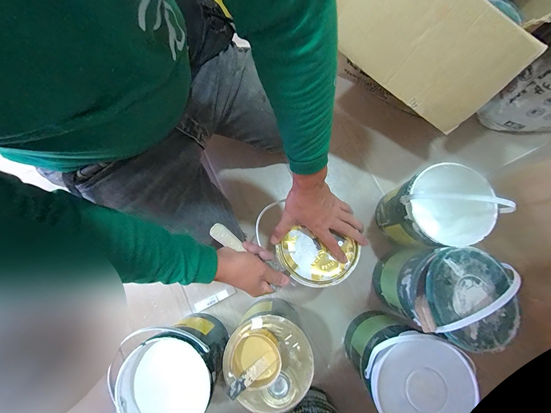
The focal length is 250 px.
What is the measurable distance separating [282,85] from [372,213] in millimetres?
528

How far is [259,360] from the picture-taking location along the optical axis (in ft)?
1.443

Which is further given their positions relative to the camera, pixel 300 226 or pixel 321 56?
pixel 300 226

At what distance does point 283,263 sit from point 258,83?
1.205 feet

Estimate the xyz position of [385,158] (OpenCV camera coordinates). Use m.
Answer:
(0.316, -0.137, 0.729)

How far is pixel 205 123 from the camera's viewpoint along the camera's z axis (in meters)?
0.471

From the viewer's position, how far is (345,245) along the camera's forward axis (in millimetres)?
492

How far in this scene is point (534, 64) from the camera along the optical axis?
568 mm

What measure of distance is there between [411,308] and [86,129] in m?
0.571

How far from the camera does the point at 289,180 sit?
0.731 m

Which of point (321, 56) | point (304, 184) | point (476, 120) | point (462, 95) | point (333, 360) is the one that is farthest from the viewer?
point (476, 120)

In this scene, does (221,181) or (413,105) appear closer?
(413,105)

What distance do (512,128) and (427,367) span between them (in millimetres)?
693

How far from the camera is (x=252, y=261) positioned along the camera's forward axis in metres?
0.441

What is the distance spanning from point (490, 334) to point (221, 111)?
2.014 ft

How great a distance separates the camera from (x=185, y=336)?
476mm

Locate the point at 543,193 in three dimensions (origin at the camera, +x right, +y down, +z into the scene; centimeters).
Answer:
(53.0, -2.5, 50.1)

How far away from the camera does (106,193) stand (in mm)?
418

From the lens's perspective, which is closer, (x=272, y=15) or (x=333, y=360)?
(x=272, y=15)

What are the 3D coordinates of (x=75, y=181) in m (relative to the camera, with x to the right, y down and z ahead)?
(-0.314, -0.040, 0.397)

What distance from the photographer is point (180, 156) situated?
1.521 feet

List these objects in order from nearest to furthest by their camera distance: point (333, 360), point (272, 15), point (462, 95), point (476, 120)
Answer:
point (272, 15) < point (462, 95) < point (333, 360) < point (476, 120)

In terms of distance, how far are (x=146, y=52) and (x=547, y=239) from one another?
76.3cm
